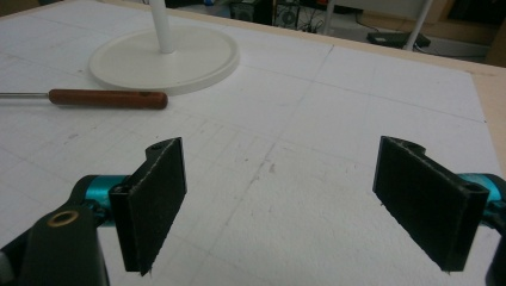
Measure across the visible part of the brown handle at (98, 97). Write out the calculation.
Physical size: about 12.5 cm
Endpoints: (49, 96), (166, 100)
Size in pixels = sqrt((166 - 49)^2 + (100 - 96)^2) = 117 px
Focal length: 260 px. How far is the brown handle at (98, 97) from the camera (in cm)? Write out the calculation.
Distance from the camera = focal length * physical size / size in pixels = 260 * 12.5 / 117 = 27.8 cm
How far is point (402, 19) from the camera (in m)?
2.081
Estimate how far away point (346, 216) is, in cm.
19.4
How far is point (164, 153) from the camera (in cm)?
8.3
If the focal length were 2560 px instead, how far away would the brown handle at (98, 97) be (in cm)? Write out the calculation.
Distance from the camera = focal length * physical size / size in pixels = 2560 * 12.5 / 117 = 273.5 cm
